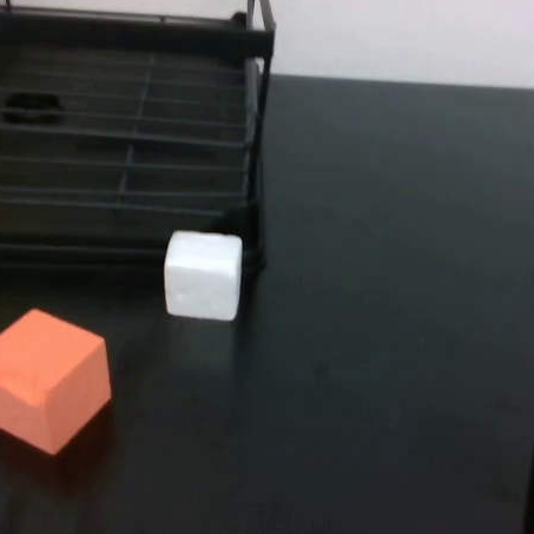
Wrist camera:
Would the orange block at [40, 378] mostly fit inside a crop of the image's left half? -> Yes.
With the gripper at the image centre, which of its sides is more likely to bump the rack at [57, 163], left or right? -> Left.
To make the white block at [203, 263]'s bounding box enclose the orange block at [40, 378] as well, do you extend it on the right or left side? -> Left.
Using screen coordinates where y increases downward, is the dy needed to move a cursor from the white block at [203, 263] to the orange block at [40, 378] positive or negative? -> Positive.
